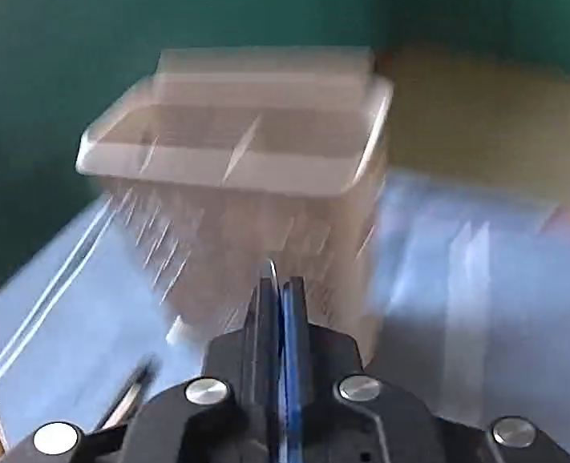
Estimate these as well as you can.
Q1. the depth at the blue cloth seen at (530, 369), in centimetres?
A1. ~27.5 centimetres

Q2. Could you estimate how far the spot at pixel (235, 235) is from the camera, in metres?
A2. ~0.222 metres

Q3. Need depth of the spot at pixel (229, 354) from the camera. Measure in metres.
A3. ~0.095 metres

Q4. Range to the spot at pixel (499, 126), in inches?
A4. ~53.6 inches

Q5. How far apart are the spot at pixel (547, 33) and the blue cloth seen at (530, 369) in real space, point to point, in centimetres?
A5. ~152.6 centimetres

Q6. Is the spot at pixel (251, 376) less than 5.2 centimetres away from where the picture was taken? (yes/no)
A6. No

